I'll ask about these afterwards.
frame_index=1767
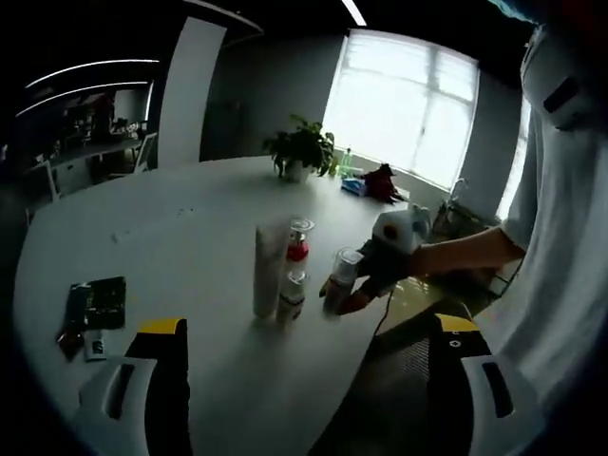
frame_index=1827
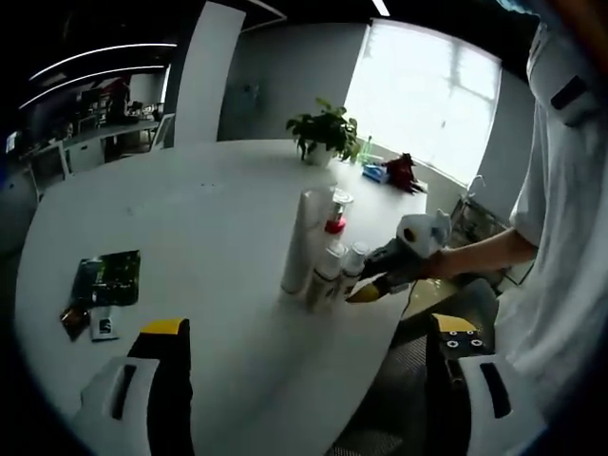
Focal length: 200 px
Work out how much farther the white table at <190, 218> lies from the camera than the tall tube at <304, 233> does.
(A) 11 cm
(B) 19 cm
B

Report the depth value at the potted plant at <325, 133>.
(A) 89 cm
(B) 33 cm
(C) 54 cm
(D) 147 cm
A

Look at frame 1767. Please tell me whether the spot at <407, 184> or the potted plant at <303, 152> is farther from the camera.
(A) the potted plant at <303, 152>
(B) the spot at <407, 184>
B

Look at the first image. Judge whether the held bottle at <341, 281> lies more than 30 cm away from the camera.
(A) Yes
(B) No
B

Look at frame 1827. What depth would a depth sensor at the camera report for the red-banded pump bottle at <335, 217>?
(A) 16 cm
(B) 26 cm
B

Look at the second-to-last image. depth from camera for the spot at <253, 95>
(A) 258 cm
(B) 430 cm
A

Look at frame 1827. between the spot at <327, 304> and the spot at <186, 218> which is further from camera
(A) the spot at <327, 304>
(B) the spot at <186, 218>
B

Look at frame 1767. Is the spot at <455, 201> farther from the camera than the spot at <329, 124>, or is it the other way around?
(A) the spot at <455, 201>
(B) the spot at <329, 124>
B

